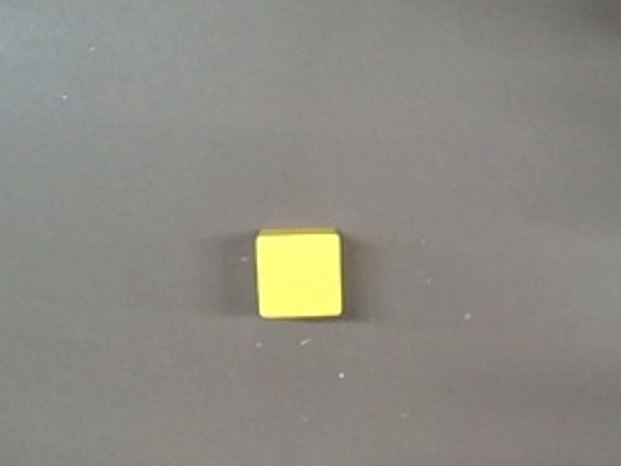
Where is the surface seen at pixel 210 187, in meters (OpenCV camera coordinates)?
(-0.063, -0.028, 0.576)

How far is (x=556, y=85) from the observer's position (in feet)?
1.86

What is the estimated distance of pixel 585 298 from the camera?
22.79 inches

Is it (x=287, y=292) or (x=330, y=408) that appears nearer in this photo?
(x=287, y=292)

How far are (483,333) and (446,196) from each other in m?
0.10

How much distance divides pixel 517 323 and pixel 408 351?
0.08 meters

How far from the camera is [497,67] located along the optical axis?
567 millimetres

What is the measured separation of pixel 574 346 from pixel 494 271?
0.08 metres

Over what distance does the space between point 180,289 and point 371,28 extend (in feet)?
0.68

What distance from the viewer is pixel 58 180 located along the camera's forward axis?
576 mm

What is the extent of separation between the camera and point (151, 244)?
0.58 metres

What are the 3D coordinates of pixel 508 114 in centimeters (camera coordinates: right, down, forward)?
(12.8, -7.6, 56.9)

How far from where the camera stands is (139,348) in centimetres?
58.5

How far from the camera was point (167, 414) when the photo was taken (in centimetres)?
58.9

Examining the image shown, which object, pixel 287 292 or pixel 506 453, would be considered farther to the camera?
pixel 506 453

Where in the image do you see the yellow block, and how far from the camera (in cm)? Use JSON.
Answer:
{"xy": [299, 273], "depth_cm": 53.2}

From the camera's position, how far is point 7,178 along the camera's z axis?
577mm
